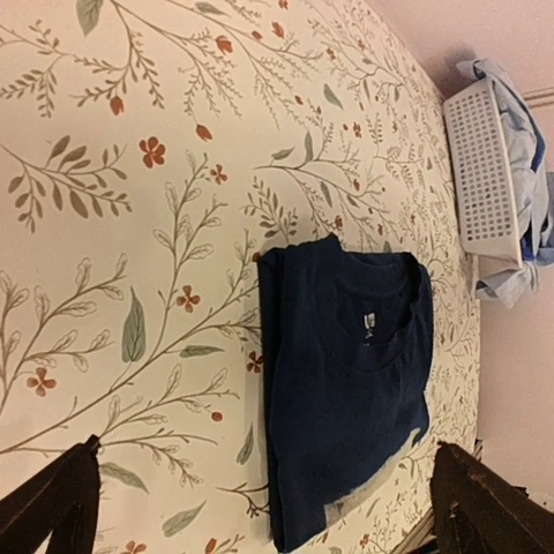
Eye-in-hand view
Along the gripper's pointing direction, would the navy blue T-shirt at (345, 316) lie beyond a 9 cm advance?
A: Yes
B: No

A: Yes

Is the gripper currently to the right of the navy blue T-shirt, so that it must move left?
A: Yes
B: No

B: No

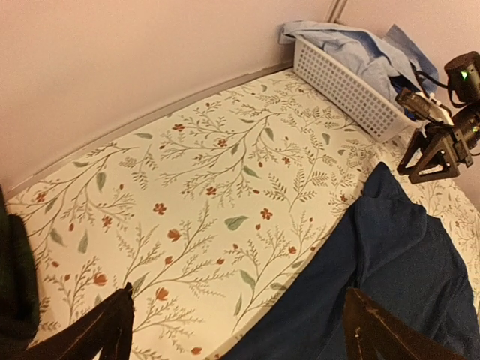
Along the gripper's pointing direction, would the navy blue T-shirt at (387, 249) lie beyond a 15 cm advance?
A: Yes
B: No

A: Yes

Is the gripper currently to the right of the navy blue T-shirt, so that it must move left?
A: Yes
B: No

B: No

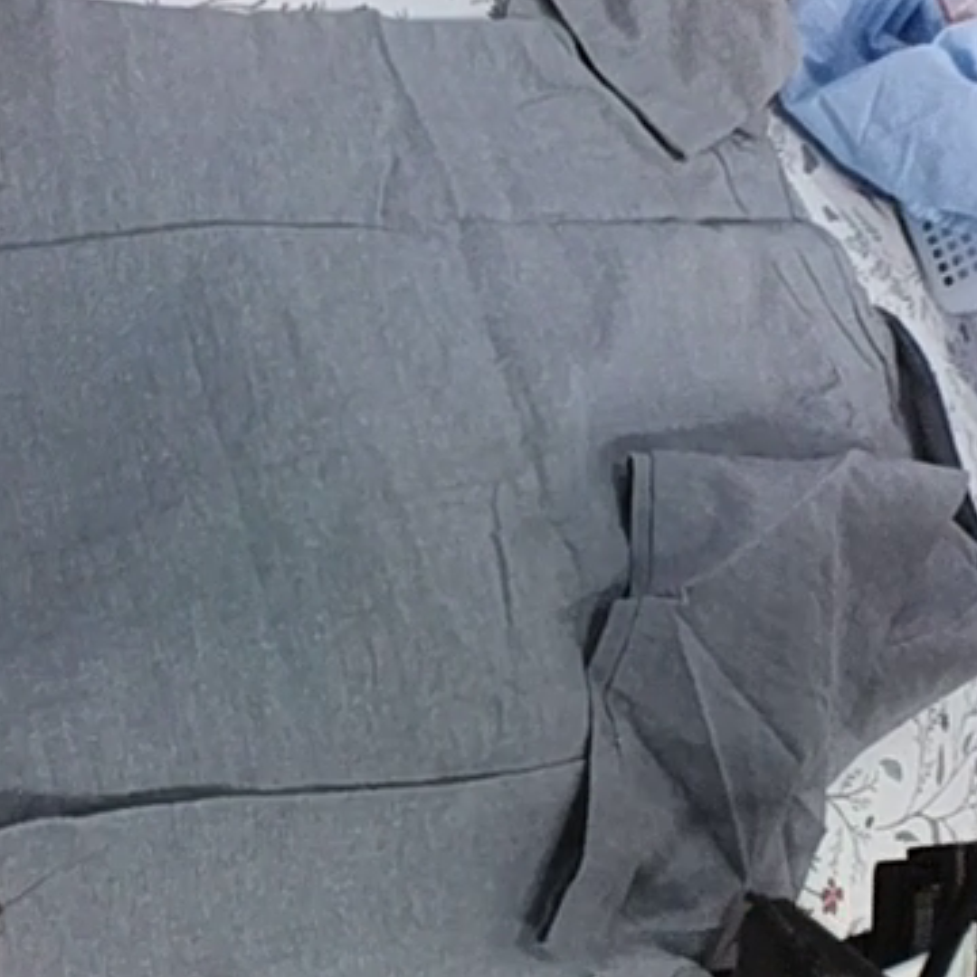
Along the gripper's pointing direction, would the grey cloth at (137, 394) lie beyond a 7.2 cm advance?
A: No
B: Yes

B: Yes

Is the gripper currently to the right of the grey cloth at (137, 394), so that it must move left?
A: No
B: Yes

B: Yes

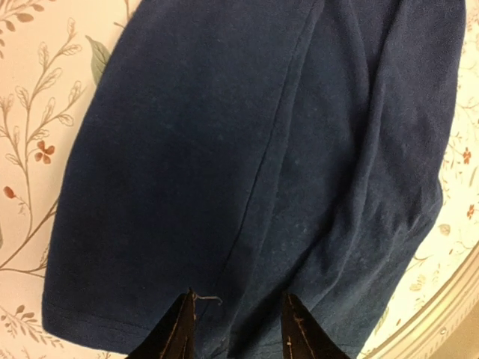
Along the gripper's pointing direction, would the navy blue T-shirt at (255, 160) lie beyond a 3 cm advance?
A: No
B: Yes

B: Yes

